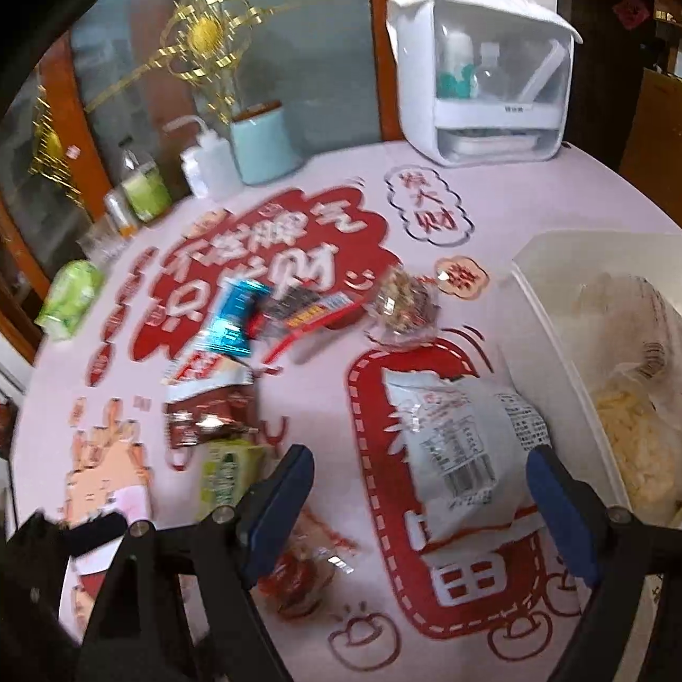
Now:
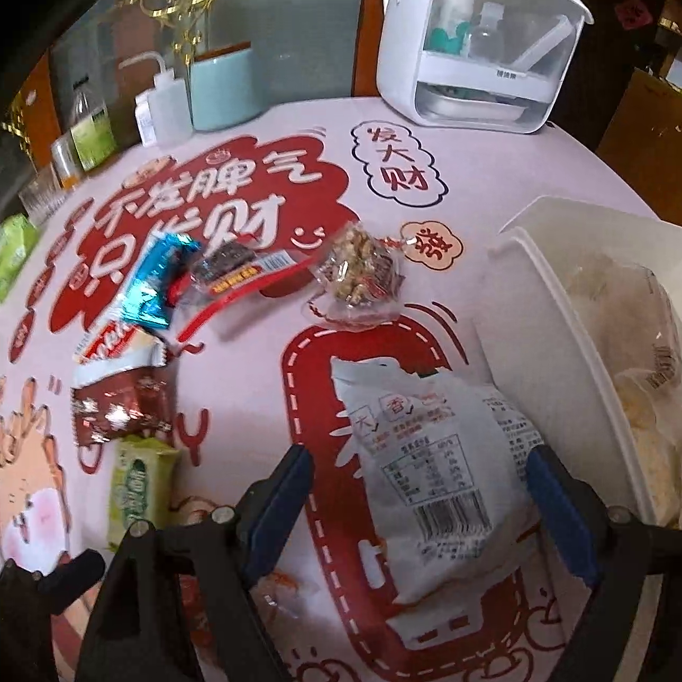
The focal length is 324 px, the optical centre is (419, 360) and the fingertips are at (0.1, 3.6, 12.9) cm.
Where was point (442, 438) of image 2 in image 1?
[461, 419]
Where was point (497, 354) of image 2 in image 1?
[513, 363]
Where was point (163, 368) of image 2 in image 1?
[249, 385]
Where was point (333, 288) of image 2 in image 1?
[383, 320]
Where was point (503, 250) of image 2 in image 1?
[507, 281]
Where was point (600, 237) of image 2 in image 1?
[599, 256]
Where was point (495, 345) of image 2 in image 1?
[511, 356]
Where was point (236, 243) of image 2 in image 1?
[302, 288]
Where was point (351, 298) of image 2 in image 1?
[398, 327]
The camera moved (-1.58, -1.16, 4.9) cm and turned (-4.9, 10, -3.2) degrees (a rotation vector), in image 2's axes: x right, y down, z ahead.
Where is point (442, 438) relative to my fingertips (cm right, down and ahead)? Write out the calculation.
In image 1: (461, 419)
Lens distortion: small
Corrected for the turn = (461, 419) rotated by (4.9, -10, 3.2) degrees = (402, 391)
Parallax in y = 391 - 438 = -47 px
Pixels from centre = 391 - 360 = 31 px
Depth = (focal length * move down - pixels from centre * move ahead) / parallax = (324 * (-1.16) - 31 * 4.9) / (-47) = (-375.84 - 151.9) / (-47) = -527.74 / (-47) = 11.2 cm
Right of the camera = (x - centre x) * depth / focal length = (442 - 419) * 11.2 / 324 = 0.8 cm
Down from the camera = (y - centre y) * depth / focal length = (438 - 360) * 11.2 / 324 = 2.7 cm
From the fingertips = (right, down, depth) - fingertips = (0.8, 2.7, 11.2) - (0.1, 3.6, 12.9) = (0.7, -0.9, -1.7) cm
Is that point where the fingertips would close? maybe
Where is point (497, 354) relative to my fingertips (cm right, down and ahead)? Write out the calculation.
In image 1: (513, 363)
Lens distortion: small
Corrected for the turn = (513, 363) rotated by (4.9, -10, 3.2) degrees = (455, 339)
Parallax in x = 455 - 497 = -42 px
Pixels from centre = 455 - 419 = 36 px
Depth = (focal length * move right - pixels from centre * move ahead) / parallax = (324 * (-1.58) - 36 * 4.9) / (-42) = (-511.92 - 176.4) / (-42) = -688.32 / (-42) = 16.4 cm
Right of the camera = (x - centre x) * depth / focal length = (497 - 419) * 16.4 / 324 = 3.9 cm
Down from the camera = (y - centre y) * depth / focal length = (354 - 360) * 16.4 / 324 = -0.3 cm
From the fingertips = (right, down, depth) - fingertips = (3.9, -0.3, 16.4) - (0.1, 3.6, 12.9) = (3.8, -3.9, 3.5) cm
Is that point where the fingertips would close? no
